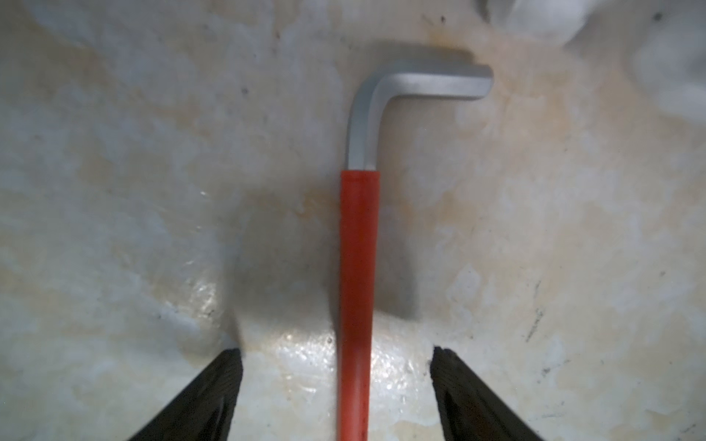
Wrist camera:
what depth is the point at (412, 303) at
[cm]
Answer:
10.4 cm.
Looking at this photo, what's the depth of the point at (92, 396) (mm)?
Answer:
About 94 mm from the camera.
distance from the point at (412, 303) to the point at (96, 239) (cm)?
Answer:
Estimated: 11.9 cm.
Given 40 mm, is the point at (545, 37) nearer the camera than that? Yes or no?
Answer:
No
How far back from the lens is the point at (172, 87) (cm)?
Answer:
8.0 cm from the camera.
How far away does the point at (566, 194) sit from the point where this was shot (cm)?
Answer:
10.4 cm from the camera.
